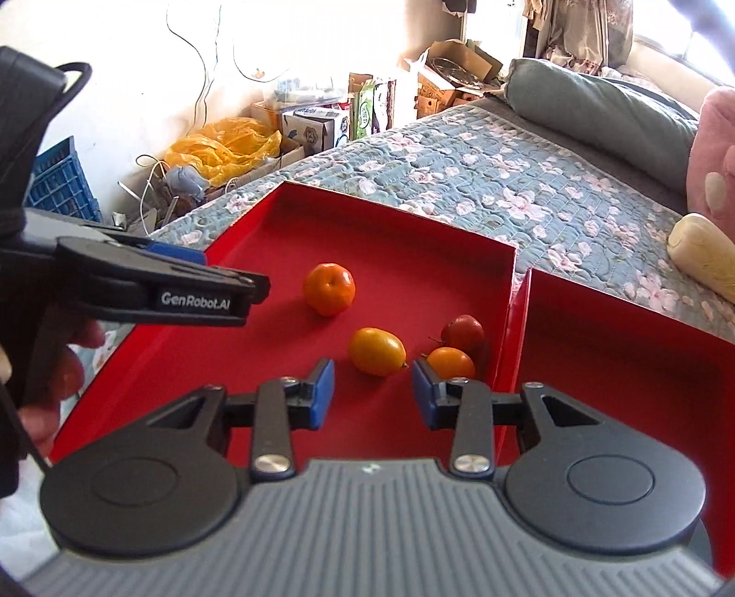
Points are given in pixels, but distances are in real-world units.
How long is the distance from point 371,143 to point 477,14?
2.020 m

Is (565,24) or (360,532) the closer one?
(360,532)

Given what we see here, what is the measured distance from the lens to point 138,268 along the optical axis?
93 mm

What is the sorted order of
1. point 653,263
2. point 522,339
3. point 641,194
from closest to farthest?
point 522,339 < point 653,263 < point 641,194

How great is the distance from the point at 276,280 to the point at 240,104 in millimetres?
1184

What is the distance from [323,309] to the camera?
0.817 feet

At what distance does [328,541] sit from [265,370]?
0.200 meters

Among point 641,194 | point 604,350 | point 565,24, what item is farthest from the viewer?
point 565,24

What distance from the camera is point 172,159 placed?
906mm

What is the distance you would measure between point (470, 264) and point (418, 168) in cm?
19.3

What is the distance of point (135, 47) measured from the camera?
2.249 ft

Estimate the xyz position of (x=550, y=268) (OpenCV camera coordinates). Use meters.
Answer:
(0.180, -0.014, 0.314)

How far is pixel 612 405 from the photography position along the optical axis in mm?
201

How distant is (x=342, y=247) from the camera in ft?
1.025

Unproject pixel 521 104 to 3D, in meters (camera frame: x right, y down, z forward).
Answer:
(0.318, -0.385, 0.613)

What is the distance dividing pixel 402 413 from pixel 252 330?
0.127m

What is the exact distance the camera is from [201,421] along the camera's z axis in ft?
0.219

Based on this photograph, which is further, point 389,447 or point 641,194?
point 641,194

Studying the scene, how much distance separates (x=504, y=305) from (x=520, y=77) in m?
0.617

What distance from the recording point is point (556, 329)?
0.232 m

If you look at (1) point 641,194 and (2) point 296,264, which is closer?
(2) point 296,264

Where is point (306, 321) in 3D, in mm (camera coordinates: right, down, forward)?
(-51, 29, 256)

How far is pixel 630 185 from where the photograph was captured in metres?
0.472
